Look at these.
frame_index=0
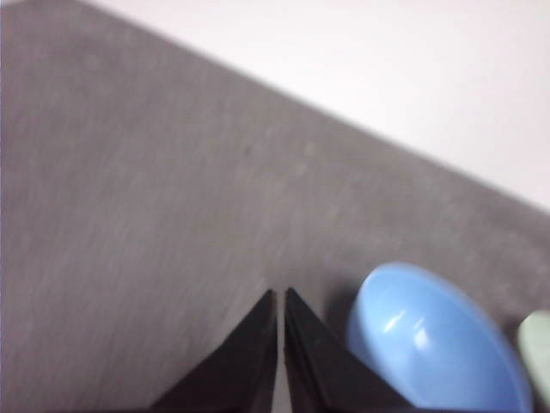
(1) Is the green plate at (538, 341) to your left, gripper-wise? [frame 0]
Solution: no
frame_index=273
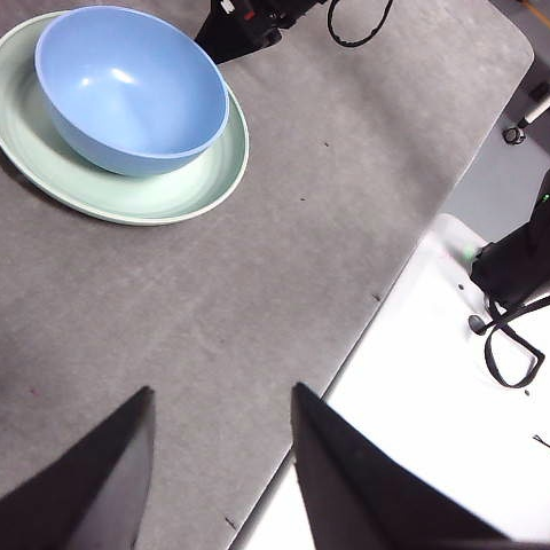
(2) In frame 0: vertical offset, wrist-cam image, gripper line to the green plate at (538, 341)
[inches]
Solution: Just 8.6 inches down.
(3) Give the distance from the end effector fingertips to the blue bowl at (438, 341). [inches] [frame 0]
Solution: Approximately 10.5 inches.
